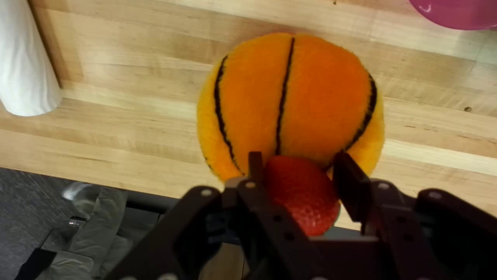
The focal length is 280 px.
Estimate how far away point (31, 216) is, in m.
3.006
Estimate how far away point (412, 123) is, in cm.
30.6
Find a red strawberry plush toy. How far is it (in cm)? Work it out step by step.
Position in the image: (297, 190)
Edges: (271, 157), (334, 222)
Size in pixels = sqrt((334 - 271)^2 + (222 - 157)^2) = 91 px
Actual size: about 4.6 cm
Depth = focal length * actual size / size in pixels = 280 * 4.6 / 91 = 14.2 cm
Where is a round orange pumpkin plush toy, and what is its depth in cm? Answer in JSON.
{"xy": [283, 97], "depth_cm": 16.6}
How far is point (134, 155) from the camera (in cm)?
40.2
